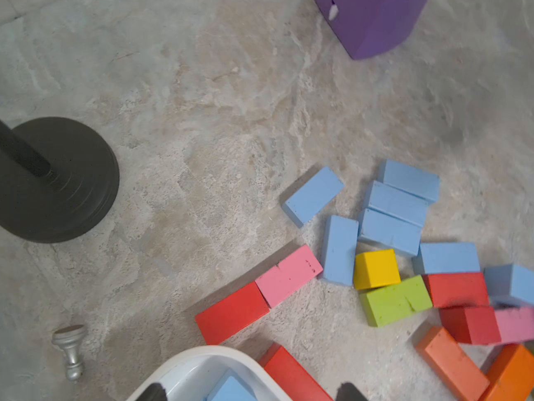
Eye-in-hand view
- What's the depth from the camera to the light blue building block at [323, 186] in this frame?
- 10.6 inches
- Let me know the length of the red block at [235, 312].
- 2.3 inches
